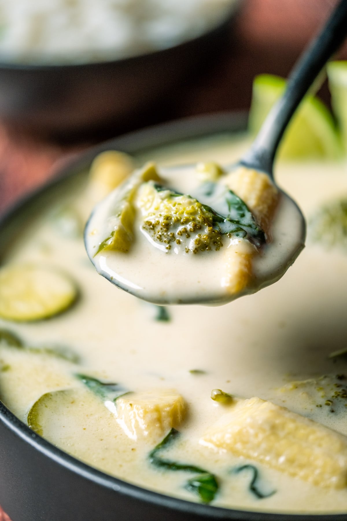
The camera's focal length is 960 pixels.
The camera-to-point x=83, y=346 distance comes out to 25 cm.
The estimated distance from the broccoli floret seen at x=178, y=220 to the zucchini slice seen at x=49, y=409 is 5 cm.
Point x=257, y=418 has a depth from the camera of 21 cm.
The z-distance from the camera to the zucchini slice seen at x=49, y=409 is 23 cm.
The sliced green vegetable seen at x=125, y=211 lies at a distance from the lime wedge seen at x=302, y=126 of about 11 cm.
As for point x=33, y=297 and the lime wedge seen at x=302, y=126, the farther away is the lime wedge seen at x=302, y=126.
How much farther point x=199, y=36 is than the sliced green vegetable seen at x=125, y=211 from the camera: 13 cm.
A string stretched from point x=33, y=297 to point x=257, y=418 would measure 8 cm.
